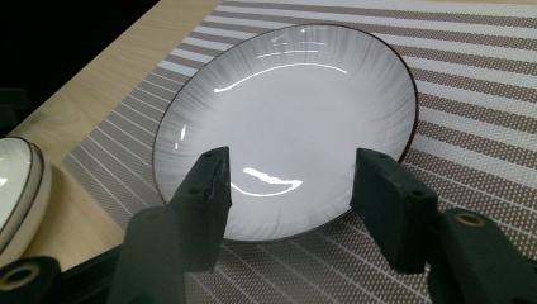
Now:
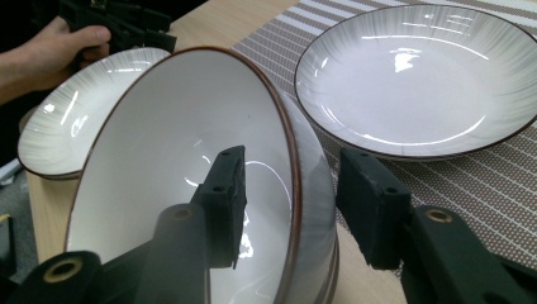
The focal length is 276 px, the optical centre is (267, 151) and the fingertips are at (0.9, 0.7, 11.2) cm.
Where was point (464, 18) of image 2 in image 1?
[317, 36]
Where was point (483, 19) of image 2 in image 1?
[346, 33]
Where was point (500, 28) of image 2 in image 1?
[363, 41]
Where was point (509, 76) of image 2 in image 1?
[383, 94]
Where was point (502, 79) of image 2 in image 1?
[378, 98]
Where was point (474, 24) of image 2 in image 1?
[339, 40]
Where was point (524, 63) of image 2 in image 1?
[394, 77]
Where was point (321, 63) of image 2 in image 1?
[178, 136]
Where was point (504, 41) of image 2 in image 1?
[371, 54]
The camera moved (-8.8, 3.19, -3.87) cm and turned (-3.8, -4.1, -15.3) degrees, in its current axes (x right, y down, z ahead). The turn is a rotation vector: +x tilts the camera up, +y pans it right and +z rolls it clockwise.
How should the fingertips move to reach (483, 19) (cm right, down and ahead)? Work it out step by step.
Match in image 1: (346, 33)
Lens distortion: small
Without the rotation = (346, 33) rotated by (3.8, 4.1, 15.3) degrees = (403, 37)
Shift in x = 403 − 483 = -80 px
Pixels from centre = 403 − 267 = 136 px
Depth = (focal length × move right − pixels from centre × move ahead) / shift = (276 × (-8.8) − 136 × (-3.87)) / (-80) = (-2428.8 − (-526.32)) / (-80) = -1902.48 / (-80) = 23.8 cm
Right of the camera ≈ 18.8 cm
Down from the camera ≈ -11.5 cm
From the fingertips = (right, down, depth) − fingertips = (18.8, -11.5, 23.8) − (0.9, 0.7, 11.2) = (17.9, -12.2, 12.6) cm
Between the fingers? no
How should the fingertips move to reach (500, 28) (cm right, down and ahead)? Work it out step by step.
Match in image 1: (363, 41)
Lens distortion: small
Without the rotation = (363, 41) rotated by (3.8, 4.1, 15.3) degrees = (418, 50)
Shift in x = 418 − 500 = -82 px
Pixels from centre = 418 − 267 = 151 px
Depth = (focal length × move right − pixels from centre × move ahead) / shift = (276 × (-8.8) − 151 × (-3.87)) / (-82) = (-2428.8 − (-584.37)) / (-82) = -1844.43 / (-82) = 22.5 cm
Right of the camera ≈ 19.2 cm
Down from the camera ≈ -10.1 cm
From the fingertips = (right, down, depth) − fingertips = (19.2, -10.1, 22.5) − (0.9, 0.7, 11.2) = (18.3, -10.8, 11.3) cm
Between the fingers? no
